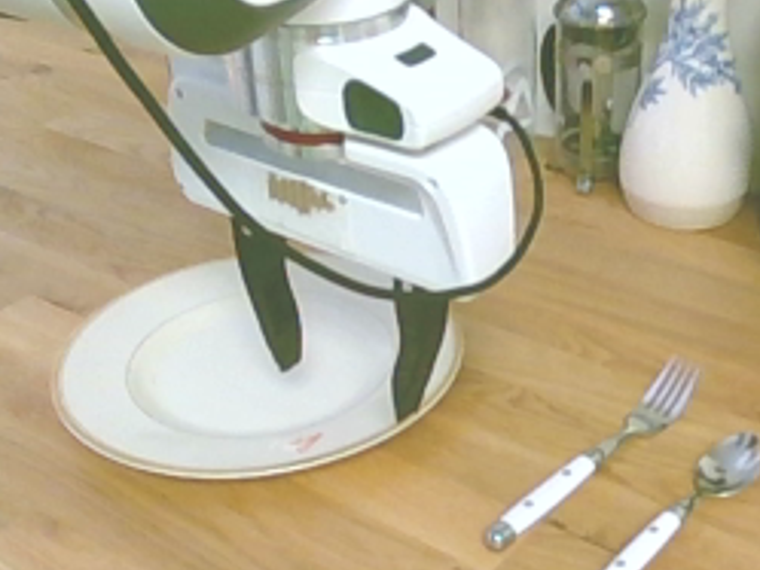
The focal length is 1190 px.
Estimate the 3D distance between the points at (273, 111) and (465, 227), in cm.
10.1
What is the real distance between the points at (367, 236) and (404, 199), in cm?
3.3
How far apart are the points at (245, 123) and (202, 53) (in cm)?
14.5
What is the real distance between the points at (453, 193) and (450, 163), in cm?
1.3
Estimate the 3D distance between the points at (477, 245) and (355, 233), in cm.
7.1
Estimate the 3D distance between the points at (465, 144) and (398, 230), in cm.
5.5
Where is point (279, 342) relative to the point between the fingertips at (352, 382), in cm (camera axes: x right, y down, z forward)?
-4.2, -2.3, 0.0
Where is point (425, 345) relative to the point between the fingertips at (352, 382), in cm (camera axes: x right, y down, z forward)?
4.6, -1.6, -5.2
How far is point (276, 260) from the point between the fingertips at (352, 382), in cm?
8.0
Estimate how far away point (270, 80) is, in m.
0.526
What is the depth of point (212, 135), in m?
0.609
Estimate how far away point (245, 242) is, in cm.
64.6
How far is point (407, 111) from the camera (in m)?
0.507
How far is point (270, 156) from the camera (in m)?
0.593
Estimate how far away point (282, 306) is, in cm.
66.4
